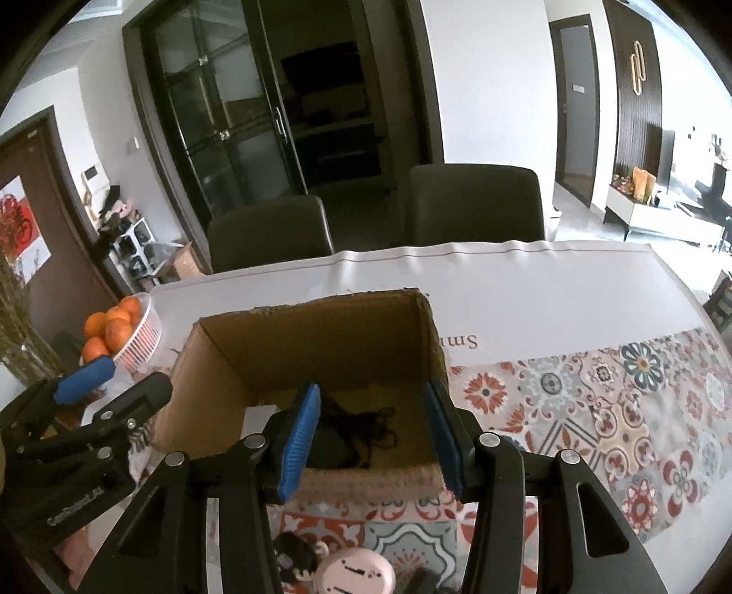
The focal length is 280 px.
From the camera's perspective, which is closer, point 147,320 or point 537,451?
point 537,451

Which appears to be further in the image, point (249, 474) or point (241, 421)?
point (241, 421)

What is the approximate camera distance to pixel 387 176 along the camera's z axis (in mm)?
1454

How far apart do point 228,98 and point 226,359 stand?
149.4cm

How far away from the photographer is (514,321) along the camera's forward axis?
381 mm

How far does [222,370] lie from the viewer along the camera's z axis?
28.7 cm

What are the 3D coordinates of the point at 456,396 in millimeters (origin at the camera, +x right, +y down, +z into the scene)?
(103, 98, 317)

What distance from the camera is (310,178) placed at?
78.68 inches

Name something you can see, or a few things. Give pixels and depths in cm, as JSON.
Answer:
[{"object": "open cardboard box", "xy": [320, 329], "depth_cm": 25.8}]

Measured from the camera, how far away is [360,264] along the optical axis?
1.811 ft

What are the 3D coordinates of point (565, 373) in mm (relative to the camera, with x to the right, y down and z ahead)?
(257, 77, 301)

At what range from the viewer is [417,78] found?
3.087 feet

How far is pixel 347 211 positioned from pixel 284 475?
2.186 metres

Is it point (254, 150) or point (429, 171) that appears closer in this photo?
point (429, 171)

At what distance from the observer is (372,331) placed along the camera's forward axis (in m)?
0.259

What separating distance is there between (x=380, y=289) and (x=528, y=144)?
1.190 metres

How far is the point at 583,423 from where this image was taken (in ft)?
0.811

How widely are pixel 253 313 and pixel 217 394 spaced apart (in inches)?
4.33
